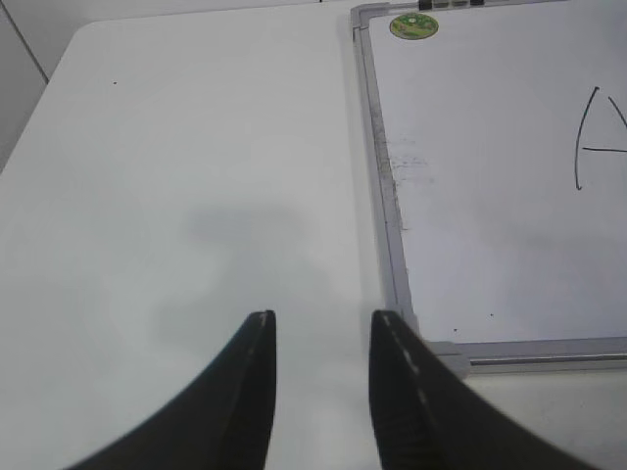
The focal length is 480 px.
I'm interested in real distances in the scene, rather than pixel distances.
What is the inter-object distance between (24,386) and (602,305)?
0.40 m

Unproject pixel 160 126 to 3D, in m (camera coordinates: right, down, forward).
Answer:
(-0.158, -0.096, 0.499)

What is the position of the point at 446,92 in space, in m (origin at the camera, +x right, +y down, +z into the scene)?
(0.132, -0.127, 0.482)

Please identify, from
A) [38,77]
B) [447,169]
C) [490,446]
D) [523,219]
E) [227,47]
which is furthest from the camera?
[38,77]

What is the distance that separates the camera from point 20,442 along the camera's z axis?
0.31 metres

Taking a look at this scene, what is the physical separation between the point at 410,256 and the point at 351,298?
0.06 m

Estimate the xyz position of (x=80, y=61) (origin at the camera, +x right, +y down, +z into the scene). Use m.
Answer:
(-0.281, -0.192, 0.588)

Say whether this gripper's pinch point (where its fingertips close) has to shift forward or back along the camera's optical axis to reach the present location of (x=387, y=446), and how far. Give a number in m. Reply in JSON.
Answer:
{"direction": "back", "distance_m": 0.021}

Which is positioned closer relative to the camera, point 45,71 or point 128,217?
point 128,217

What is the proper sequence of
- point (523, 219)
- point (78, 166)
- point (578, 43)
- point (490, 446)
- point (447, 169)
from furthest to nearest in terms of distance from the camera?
point (578, 43)
point (78, 166)
point (447, 169)
point (523, 219)
point (490, 446)

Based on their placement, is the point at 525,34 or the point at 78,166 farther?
the point at 525,34

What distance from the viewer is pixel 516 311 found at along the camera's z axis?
1.087 ft

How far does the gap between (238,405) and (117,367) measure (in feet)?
0.97

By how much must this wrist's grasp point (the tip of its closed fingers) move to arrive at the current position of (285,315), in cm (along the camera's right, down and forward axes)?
(-2.3, 3.5, 23.1)

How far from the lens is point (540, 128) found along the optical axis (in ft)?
1.44

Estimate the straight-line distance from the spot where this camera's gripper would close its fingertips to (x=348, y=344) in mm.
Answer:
220

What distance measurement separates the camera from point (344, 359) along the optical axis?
1.070 ft

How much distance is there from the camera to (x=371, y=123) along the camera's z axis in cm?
46.2

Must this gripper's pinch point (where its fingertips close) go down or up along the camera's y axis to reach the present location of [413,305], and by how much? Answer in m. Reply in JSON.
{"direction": "down", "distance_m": 0.025}

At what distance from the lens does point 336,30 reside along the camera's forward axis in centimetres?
58.7

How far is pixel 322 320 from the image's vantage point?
34.6 cm

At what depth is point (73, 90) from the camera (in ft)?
1.81

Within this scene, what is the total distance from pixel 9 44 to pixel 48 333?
18.73 inches

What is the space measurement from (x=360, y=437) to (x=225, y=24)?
0.52 metres

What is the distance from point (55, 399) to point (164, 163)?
0.737 feet

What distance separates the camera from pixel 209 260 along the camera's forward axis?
15.26 inches
